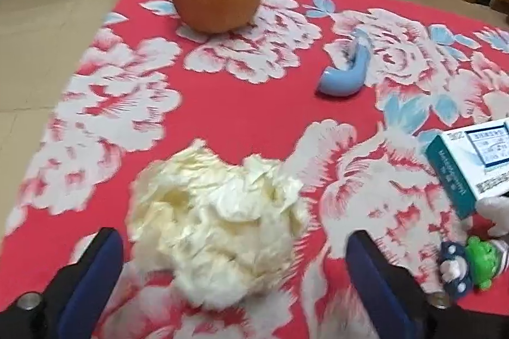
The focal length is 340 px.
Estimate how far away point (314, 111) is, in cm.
20.2
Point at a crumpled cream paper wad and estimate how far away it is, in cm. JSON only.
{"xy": [221, 221], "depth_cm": 10.8}
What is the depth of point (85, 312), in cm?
7.5
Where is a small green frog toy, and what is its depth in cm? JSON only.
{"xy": [479, 262], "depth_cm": 12.2}
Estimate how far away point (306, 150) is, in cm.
18.3
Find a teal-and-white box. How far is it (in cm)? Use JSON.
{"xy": [477, 162], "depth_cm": 15.7}
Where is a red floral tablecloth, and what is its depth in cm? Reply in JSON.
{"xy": [218, 110], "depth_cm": 19.9}
